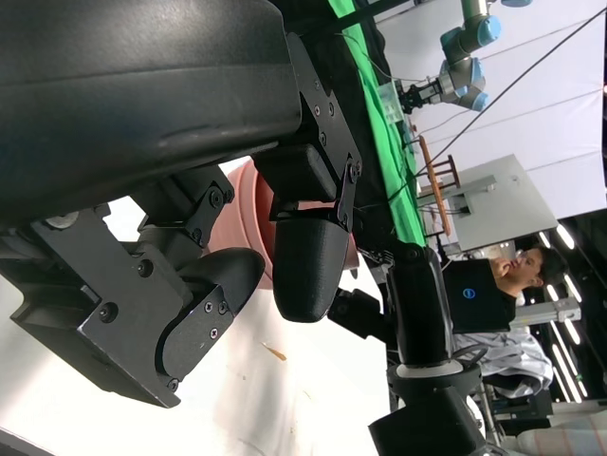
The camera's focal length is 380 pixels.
Judging from the image, how far is the seated person at (517, 270) from the point at (363, 78), in centimetres? Number only.
141.0

the pink bowls at (248, 208) further from lens than the seated person at (517, 270)
Reply YES or NO.
NO

Depth reading at the point at (351, 410), in centimetres? Number only.
52.5

Compare the depth of the point at (230, 386) and the point at (510, 98). Which is farther?
point at (510, 98)

Tell me how far into the scene the point at (383, 366) sits, measured from the camera. (Unit: centimetres) Number only.
75.1

Between the point at (351, 410) and the pink bowls at (248, 208), how far is it, in centimetres? Number only.
37.2

hey which is further back, the point at (500, 119) or the point at (541, 200)
point at (500, 119)

